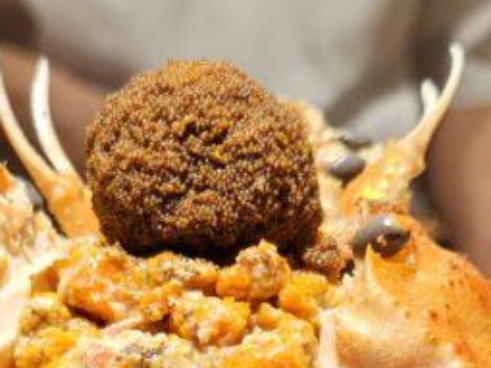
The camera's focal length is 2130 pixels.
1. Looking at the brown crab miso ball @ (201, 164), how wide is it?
around 5.5 centimetres
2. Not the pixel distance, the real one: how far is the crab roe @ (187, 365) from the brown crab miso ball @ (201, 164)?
around 4.6 centimetres
